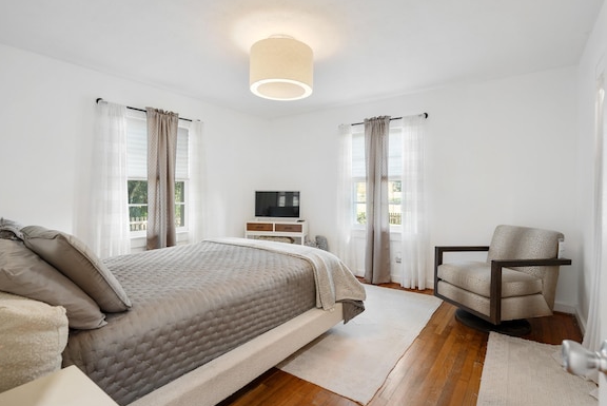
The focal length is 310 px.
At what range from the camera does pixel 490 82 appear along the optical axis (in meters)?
3.54

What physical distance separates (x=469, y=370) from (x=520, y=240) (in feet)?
5.08

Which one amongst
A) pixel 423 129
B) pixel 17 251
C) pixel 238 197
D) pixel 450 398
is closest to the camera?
pixel 17 251

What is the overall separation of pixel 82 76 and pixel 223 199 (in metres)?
2.28

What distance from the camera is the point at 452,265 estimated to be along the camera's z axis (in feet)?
9.94

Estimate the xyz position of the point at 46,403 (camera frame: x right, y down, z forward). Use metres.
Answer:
(-0.60, 0.47, 0.75)

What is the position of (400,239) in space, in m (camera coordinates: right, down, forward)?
(1.34, 0.50, 4.19)

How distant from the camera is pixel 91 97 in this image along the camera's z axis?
336 centimetres

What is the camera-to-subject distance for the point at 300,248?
9.27 ft

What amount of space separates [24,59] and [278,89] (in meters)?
2.41

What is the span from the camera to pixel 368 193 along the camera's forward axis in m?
4.26

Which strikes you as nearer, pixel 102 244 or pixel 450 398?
pixel 450 398

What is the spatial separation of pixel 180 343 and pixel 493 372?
2.03 meters

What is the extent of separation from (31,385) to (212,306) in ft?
3.14

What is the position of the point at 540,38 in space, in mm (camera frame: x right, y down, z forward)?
(2019, -1402, 2551)

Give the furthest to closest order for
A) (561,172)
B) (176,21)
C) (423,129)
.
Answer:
1. (423,129)
2. (561,172)
3. (176,21)

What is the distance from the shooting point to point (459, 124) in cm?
374

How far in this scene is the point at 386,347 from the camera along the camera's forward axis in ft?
8.06

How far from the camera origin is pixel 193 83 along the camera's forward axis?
148 inches

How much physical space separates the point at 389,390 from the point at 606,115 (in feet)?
6.15

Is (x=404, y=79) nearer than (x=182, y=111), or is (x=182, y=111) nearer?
(x=404, y=79)

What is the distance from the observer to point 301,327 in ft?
7.18

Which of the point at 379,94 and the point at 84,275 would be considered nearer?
the point at 84,275
